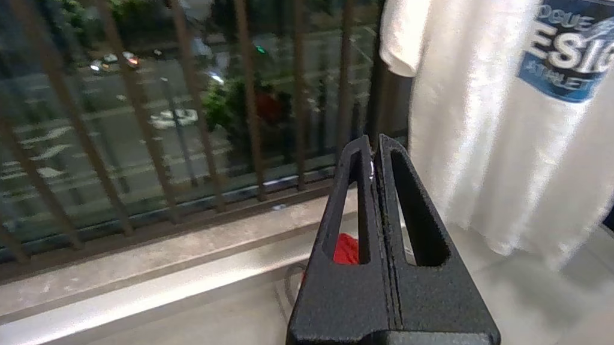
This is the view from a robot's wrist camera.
> How far apart are pixel column 128, row 229 and pixel column 217, row 239 in real space, point to point?
25.7 centimetres.
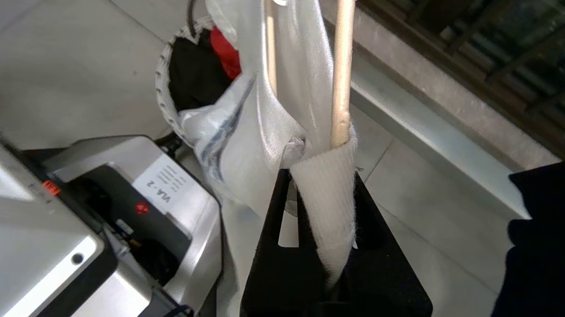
> How far apart are pixel column 95, row 27 and pixel column 49, row 10 in real space, point to point?
15.6 centimetres.
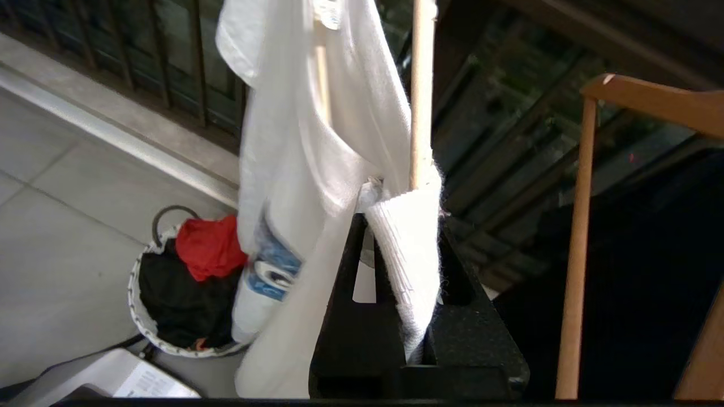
> How far apart are pixel column 475, row 249 and pixel column 127, row 234 in real space, point to point?
115.9 centimetres.
